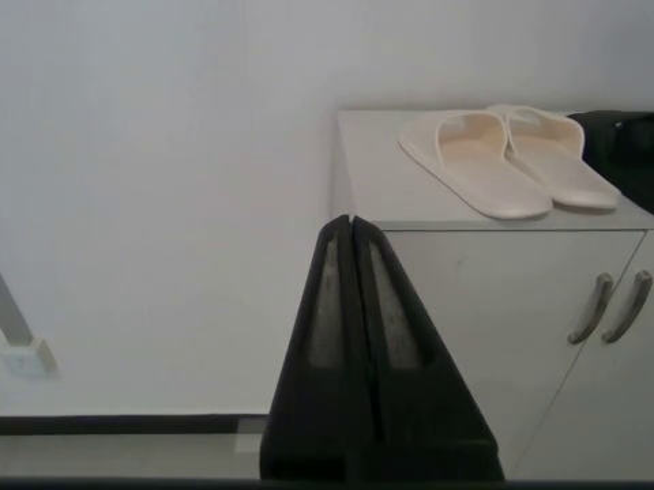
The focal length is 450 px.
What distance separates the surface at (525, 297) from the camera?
About 40.2 centimetres
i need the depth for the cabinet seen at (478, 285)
About 38.7 centimetres
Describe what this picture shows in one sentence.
A dark two-fingered gripper points toward a white cabinet against a white wall, with a pair of pale slippers and a black item on top of the cabinet.
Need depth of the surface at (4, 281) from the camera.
About 65.6 centimetres
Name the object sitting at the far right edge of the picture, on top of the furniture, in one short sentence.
It is a black item that looks like a bag or a piece of fabric, partly cut off by the edge.
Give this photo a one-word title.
Slippers
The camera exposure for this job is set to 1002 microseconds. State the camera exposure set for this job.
1002 microseconds
